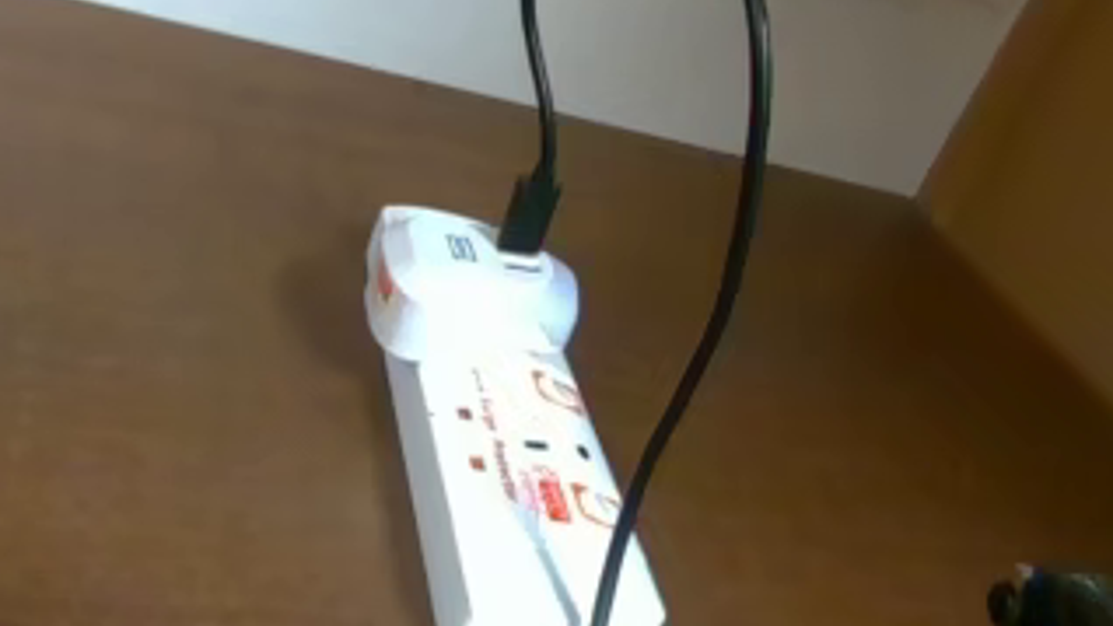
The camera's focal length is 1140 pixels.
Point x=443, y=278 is 5.6 centimeters above the table.
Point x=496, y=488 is 2.7 centimeters above the table.
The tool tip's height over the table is 17.8 centimeters.
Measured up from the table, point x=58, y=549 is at 0.0 centimeters.
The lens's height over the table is 24.8 centimeters.
